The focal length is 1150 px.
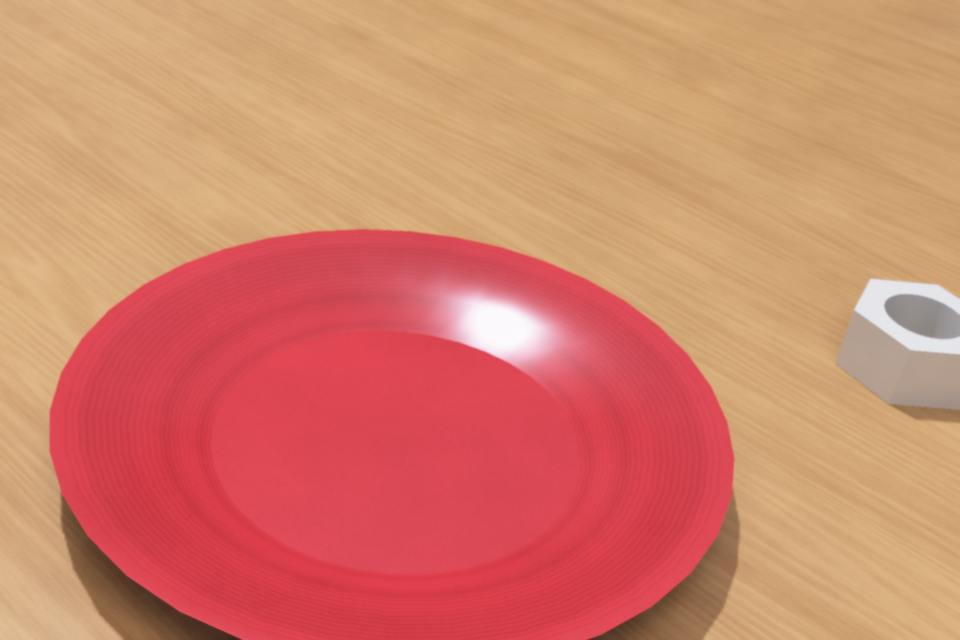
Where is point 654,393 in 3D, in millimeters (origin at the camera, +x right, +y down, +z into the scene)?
(47, 20, 313)

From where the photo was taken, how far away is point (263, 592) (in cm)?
24.0

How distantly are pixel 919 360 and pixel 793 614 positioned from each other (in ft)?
0.337

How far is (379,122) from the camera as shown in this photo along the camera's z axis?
0.466 metres

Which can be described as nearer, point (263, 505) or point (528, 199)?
point (263, 505)

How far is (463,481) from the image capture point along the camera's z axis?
0.289 meters

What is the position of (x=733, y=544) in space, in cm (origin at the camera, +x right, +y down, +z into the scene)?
(6.3, 5.6, 28.7)

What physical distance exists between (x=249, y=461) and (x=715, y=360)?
14.8 centimetres

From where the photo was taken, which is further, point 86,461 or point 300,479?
point 300,479

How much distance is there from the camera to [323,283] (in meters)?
0.342

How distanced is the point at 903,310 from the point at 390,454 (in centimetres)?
17.5

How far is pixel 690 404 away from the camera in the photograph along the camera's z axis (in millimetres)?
307

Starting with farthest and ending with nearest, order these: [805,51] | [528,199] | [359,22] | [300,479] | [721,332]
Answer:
[805,51] → [359,22] → [528,199] → [721,332] → [300,479]

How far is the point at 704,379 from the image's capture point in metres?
0.315

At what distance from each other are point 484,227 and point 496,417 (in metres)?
0.111

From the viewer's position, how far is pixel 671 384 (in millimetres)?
314

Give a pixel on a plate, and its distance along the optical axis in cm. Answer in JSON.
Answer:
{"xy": [390, 443], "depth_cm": 29.7}

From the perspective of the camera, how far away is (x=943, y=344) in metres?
0.338
